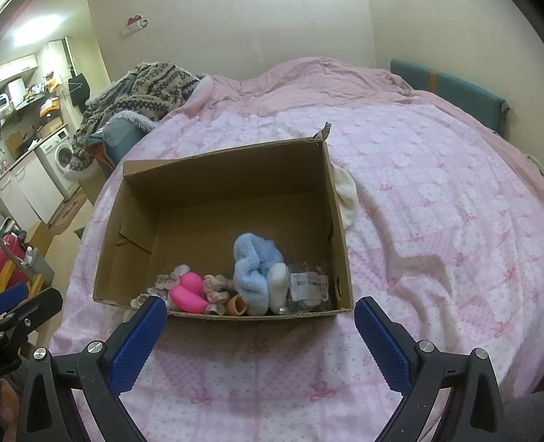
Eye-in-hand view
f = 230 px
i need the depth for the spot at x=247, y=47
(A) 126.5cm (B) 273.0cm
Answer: A
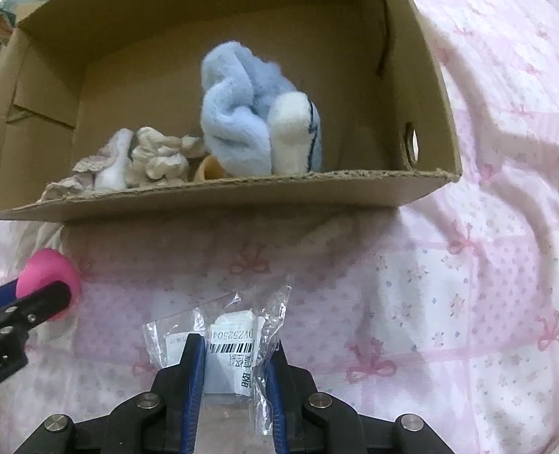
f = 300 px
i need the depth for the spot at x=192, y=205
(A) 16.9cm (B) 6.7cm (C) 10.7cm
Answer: A
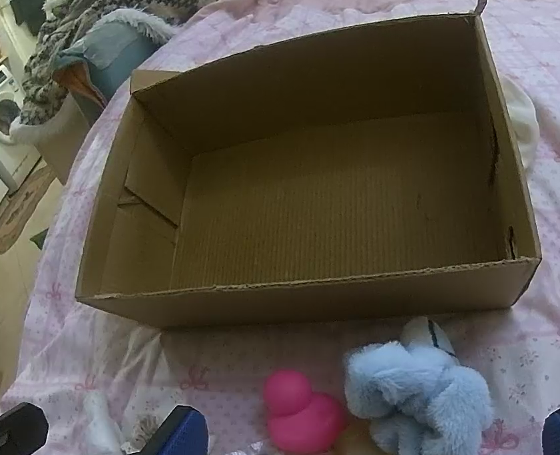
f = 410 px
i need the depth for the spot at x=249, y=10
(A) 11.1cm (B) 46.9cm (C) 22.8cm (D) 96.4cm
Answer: D
